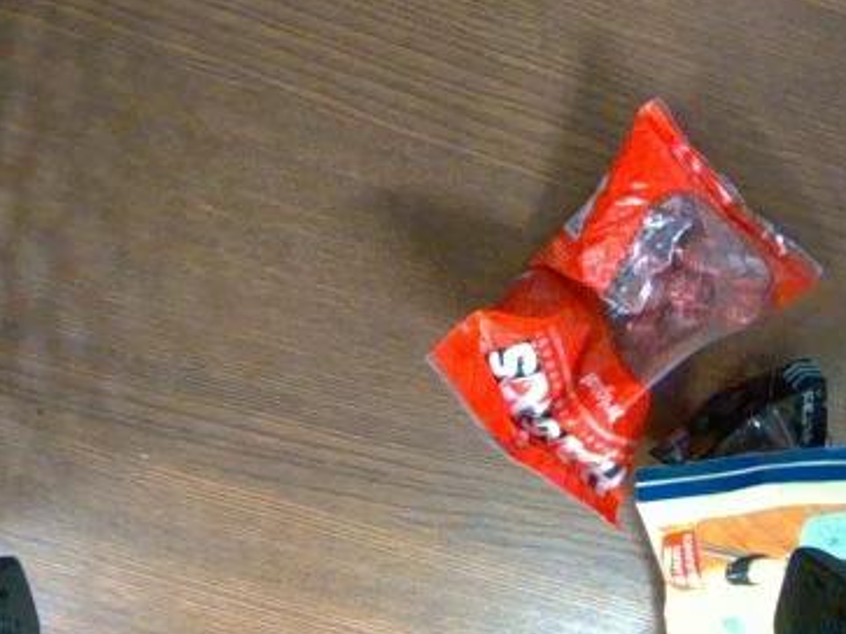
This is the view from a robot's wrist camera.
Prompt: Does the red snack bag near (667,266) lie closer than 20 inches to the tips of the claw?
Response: Yes

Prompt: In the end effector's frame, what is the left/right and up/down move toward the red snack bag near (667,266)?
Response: 4.1 inches right / 1.6 inches down

